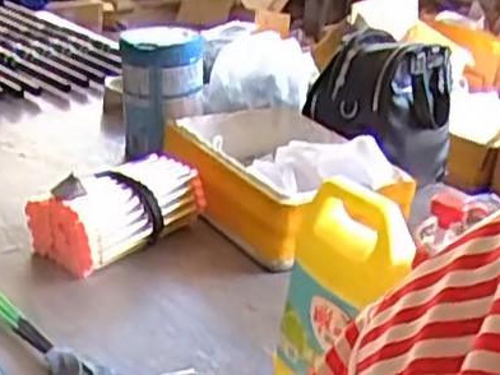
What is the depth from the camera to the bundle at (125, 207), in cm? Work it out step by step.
Edges: (34, 253), (196, 170)
Real span across the view: about 23.4 cm
Apparent span = sqrt((196 - 34)^2 + (253 - 170)^2) = 182 px
Focal length: about 820 px
Depth = focal length * real span / apparent span = 820 * 23.4 / 182 = 105.4 cm
